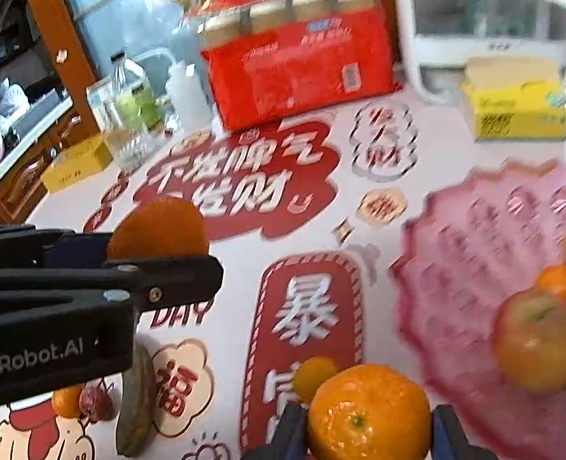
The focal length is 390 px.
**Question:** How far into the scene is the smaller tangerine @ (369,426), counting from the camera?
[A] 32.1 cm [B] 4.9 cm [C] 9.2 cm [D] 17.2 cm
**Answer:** [C] 9.2 cm

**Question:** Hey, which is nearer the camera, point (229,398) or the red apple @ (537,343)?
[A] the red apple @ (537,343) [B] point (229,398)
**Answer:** [A] the red apple @ (537,343)

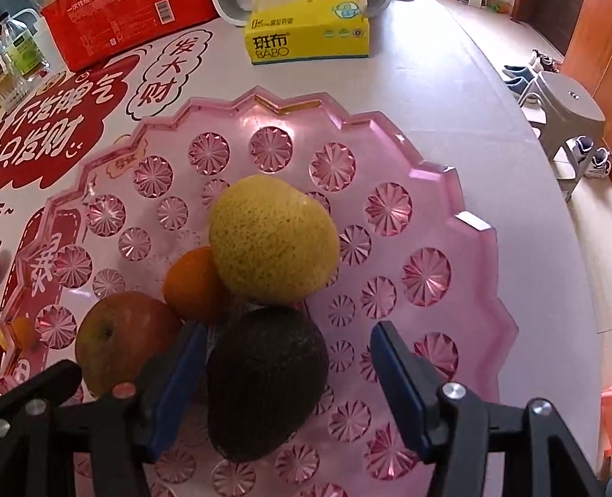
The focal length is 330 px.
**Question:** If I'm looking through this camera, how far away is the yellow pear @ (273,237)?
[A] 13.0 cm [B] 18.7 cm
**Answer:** [A] 13.0 cm

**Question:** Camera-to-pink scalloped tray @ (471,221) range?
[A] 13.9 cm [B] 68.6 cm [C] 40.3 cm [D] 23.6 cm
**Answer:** [A] 13.9 cm

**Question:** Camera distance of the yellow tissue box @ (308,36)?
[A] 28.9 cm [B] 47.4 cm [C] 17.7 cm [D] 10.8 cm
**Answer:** [A] 28.9 cm

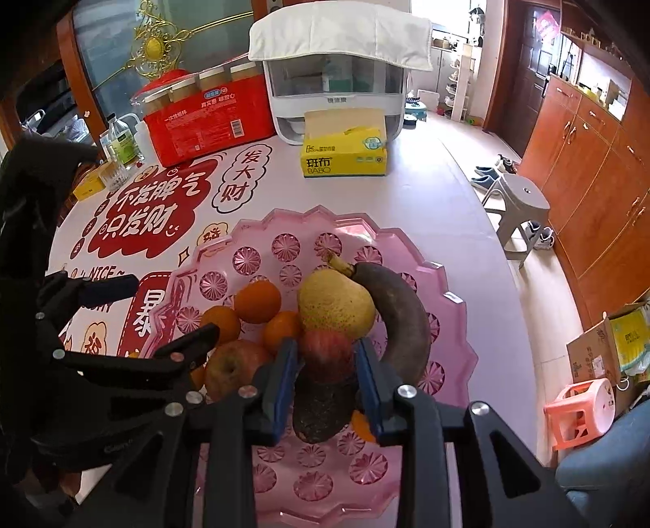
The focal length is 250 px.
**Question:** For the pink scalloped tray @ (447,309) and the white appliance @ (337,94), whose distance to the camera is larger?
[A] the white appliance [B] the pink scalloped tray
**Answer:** [A] the white appliance

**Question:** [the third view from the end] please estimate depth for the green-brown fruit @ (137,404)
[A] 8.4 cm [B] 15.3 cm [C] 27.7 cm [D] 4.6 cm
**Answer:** [C] 27.7 cm

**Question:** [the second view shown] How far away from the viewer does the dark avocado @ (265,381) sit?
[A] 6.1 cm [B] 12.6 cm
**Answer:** [B] 12.6 cm

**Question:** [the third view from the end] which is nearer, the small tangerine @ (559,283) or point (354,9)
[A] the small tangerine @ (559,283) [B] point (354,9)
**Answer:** [A] the small tangerine @ (559,283)

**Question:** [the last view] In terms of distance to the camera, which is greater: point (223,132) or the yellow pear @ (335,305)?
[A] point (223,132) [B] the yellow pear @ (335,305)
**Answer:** [A] point (223,132)

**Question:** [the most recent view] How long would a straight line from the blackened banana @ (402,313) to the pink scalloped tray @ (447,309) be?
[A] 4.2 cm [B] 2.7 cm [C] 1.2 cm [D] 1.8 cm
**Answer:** [A] 4.2 cm

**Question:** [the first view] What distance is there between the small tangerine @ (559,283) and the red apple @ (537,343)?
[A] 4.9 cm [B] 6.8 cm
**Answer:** [B] 6.8 cm

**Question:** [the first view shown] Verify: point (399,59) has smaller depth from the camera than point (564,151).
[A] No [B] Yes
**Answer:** [A] No

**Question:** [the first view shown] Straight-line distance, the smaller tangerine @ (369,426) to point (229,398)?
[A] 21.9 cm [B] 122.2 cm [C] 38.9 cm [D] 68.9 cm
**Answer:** [A] 21.9 cm

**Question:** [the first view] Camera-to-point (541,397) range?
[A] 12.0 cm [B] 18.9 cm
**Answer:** [B] 18.9 cm

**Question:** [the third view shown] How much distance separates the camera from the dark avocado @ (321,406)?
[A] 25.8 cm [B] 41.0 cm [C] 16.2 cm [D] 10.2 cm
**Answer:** [C] 16.2 cm

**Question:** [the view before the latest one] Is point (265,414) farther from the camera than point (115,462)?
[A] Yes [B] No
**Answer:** [A] Yes

